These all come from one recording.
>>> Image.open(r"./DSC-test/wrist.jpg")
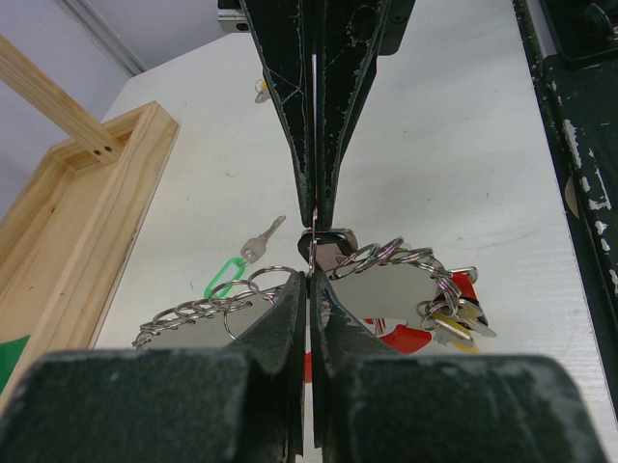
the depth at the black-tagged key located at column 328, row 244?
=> 14.9 centimetres
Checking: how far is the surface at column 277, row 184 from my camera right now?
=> 37.8 centimetres
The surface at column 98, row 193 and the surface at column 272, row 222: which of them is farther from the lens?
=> the surface at column 98, row 193
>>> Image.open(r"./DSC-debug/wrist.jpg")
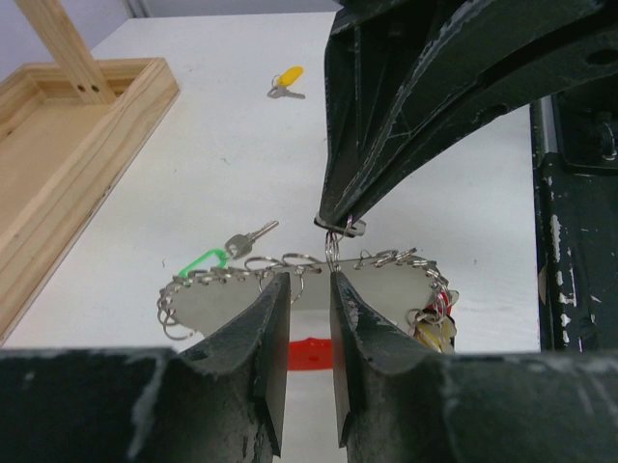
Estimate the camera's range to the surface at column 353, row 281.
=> 18.3 centimetres
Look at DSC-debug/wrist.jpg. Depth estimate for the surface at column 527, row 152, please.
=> 35.7 centimetres
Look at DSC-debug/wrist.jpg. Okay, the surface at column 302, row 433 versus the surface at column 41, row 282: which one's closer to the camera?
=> the surface at column 302, row 433
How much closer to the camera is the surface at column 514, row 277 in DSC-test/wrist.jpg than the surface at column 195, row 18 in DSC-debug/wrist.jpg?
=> 44.5 centimetres
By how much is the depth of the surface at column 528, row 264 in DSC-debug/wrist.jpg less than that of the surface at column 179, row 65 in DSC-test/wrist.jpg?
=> 41.2 centimetres
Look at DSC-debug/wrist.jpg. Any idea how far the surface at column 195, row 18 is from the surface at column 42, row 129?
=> 33.6 centimetres
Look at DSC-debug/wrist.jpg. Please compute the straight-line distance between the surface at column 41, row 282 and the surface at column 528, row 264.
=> 41.5 centimetres
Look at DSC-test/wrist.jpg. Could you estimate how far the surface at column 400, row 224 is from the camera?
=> 28.8 centimetres
